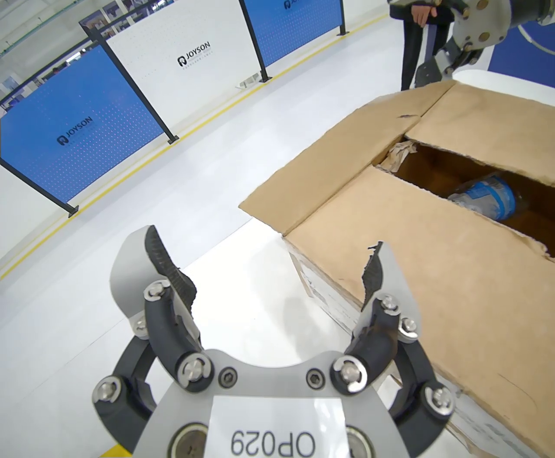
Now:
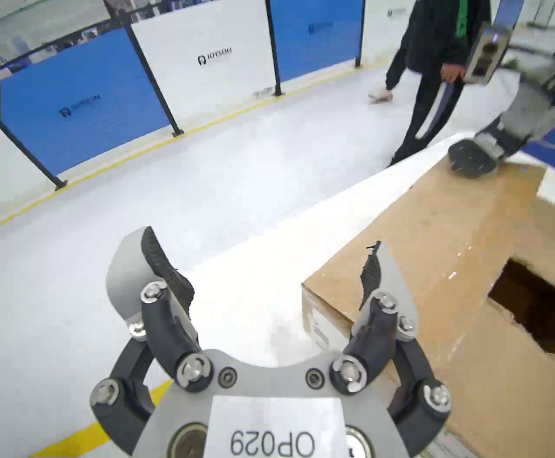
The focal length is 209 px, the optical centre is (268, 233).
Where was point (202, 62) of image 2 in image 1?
[182, 63]
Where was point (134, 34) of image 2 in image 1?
[111, 49]
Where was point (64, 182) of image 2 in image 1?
[75, 208]
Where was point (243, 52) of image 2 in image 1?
[222, 45]
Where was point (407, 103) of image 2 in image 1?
[402, 61]
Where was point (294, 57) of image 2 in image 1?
[275, 36]
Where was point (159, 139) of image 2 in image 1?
[156, 149]
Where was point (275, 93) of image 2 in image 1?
[262, 79]
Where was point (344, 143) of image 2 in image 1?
[340, 115]
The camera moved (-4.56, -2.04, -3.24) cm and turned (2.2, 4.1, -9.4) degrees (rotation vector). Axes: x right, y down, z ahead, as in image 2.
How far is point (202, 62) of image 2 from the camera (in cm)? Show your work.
Match in image 1: (182, 63)
Lens distortion: too large to triangulate
Depth by eye ≈ 212.2 cm
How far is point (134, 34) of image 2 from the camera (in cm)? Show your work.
Match in image 1: (111, 49)
Lens distortion: too large to triangulate
Depth by eye ≈ 172.6 cm
